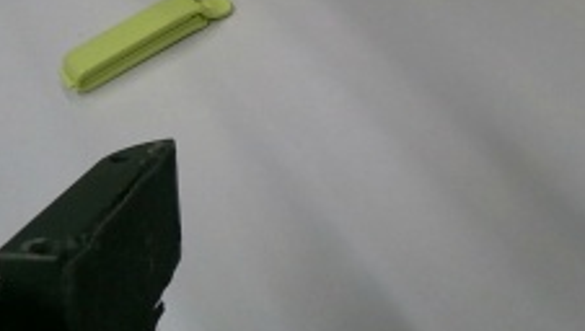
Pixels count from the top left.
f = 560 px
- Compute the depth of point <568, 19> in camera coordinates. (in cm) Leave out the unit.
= 20
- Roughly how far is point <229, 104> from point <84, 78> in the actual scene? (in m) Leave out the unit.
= 0.05
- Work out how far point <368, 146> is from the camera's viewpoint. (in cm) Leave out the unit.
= 18
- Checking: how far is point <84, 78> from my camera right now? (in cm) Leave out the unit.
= 20
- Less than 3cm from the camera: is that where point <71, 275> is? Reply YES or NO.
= NO
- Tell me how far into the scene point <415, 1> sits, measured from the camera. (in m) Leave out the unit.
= 0.21
